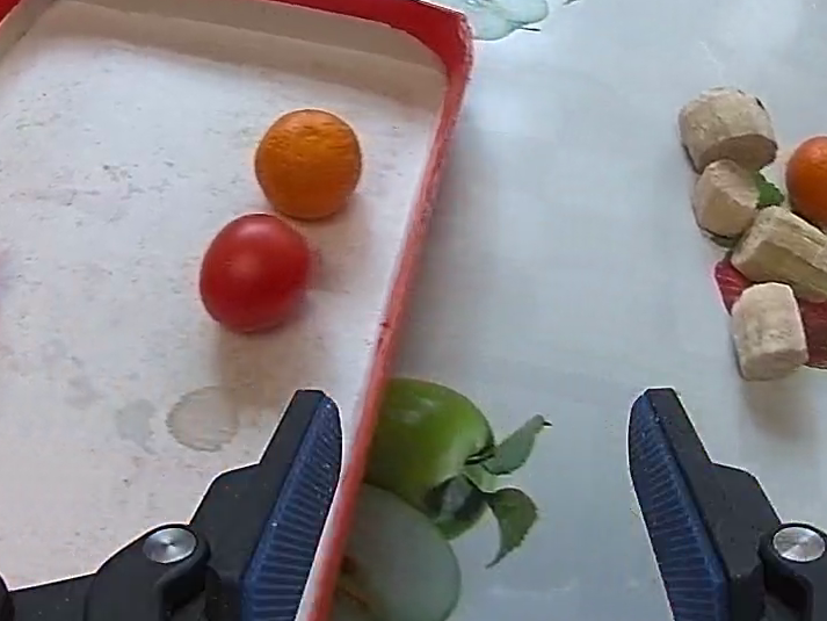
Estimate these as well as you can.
<question>If the beige sugarcane chunk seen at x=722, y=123 slid sideways at a constant speed, which way, right or left, would get it out of the photo later?</question>
<answer>Left.</answer>
<question>If I want to set a napkin beside the red tomato seen at x=258, y=264 on the side away from the beige sugarcane chunk, which side of the red tomato seen at x=258, y=264 is that in the image, right or left?</question>
<answer>Left.</answer>
<question>Ranking the objects by how close they appear to the image's bottom edge, closest first, does the red tomato seen at x=258, y=264 rank above the beige sugarcane chunk?</question>
<answer>Yes.</answer>
